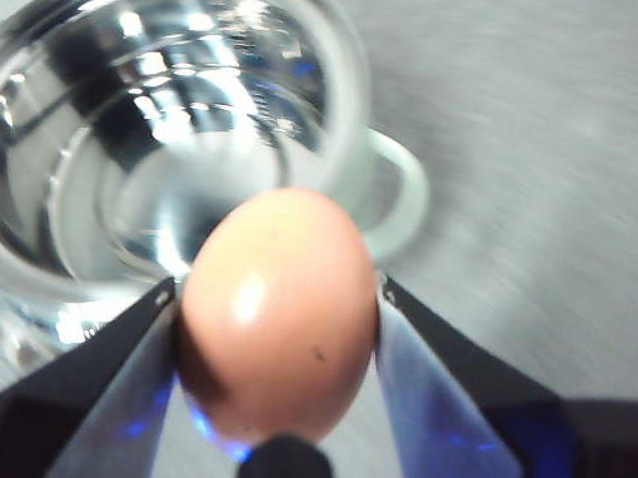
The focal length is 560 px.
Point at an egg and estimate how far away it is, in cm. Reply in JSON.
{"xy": [279, 314], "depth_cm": 10.3}
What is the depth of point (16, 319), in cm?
27.3
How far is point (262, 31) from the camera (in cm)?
35.6
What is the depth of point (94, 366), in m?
0.088
